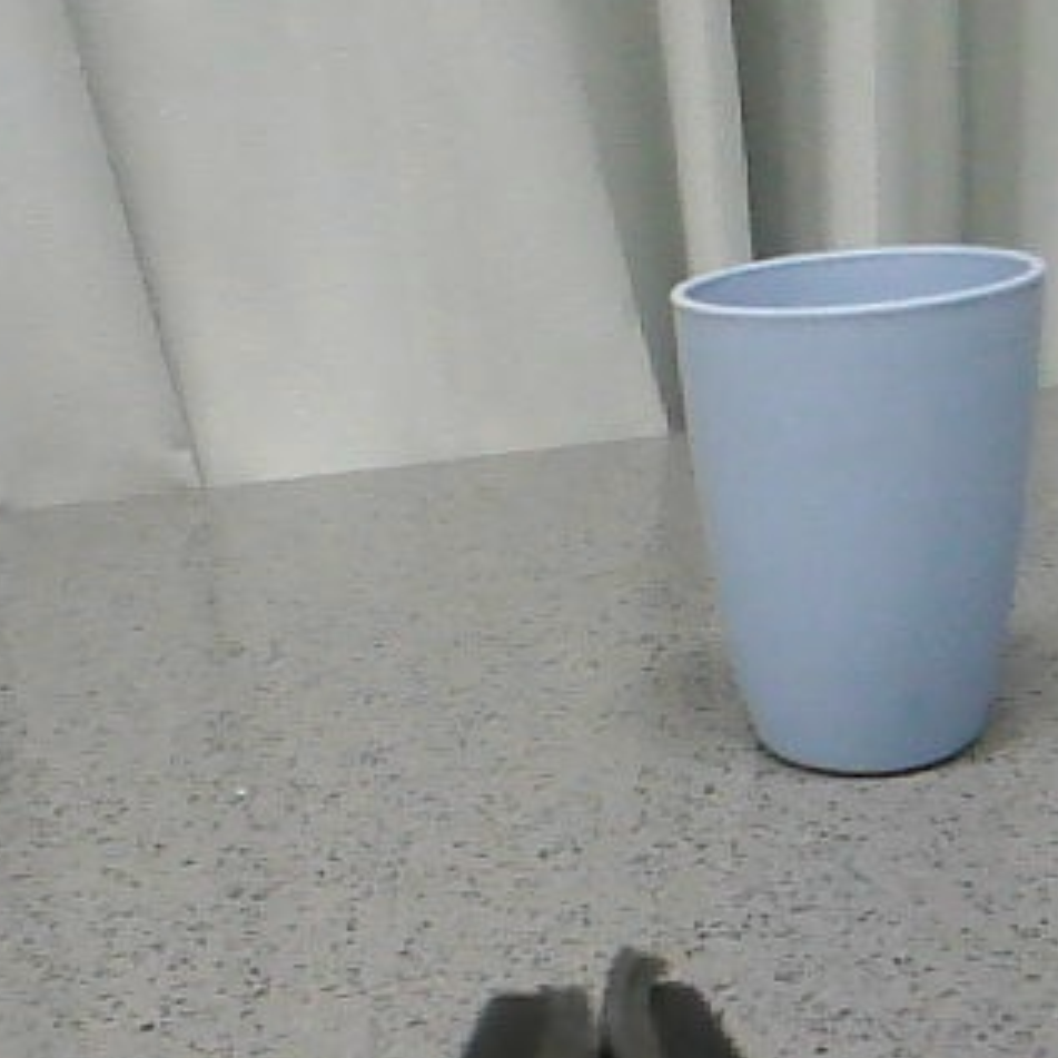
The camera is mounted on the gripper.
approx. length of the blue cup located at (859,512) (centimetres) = 12.1
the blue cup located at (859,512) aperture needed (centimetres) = 6.6
